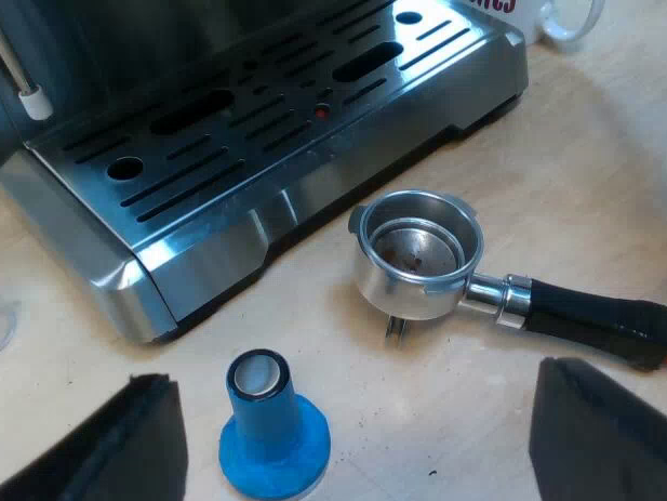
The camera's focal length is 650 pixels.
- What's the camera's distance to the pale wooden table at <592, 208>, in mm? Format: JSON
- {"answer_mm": 405}
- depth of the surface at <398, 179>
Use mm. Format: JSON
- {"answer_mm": 430}
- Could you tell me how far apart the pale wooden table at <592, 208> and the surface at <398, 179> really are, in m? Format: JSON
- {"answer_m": 0.122}
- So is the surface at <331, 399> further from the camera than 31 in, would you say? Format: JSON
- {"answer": false}
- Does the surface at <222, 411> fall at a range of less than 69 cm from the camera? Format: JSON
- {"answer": true}
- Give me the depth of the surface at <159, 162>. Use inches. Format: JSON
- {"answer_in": 14.3}
